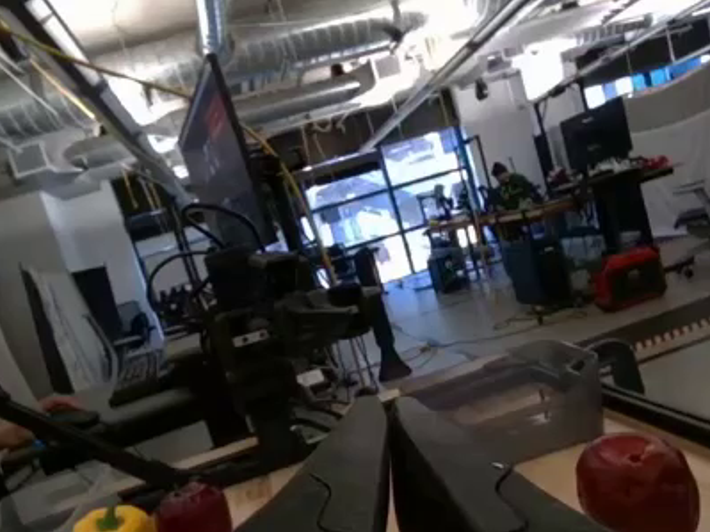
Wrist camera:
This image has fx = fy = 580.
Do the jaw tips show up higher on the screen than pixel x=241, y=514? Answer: yes
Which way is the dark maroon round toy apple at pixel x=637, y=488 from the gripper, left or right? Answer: right
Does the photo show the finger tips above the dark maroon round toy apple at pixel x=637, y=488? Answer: yes
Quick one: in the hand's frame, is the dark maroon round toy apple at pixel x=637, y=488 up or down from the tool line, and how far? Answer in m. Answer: down 0.166 meters
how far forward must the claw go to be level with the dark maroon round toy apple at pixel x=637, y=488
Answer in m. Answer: 0.202 meters
